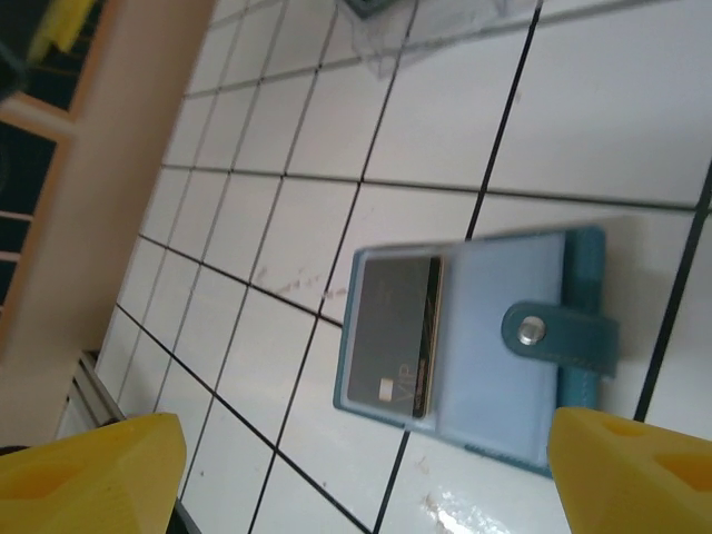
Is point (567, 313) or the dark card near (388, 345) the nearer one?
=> point (567, 313)
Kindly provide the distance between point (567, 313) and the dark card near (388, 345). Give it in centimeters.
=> roughly 10.8 cm
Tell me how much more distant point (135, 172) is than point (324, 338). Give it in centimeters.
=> roughly 33.6 cm
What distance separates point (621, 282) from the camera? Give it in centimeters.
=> roughly 18.6 cm
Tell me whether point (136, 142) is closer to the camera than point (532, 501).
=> no
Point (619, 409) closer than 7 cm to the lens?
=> no
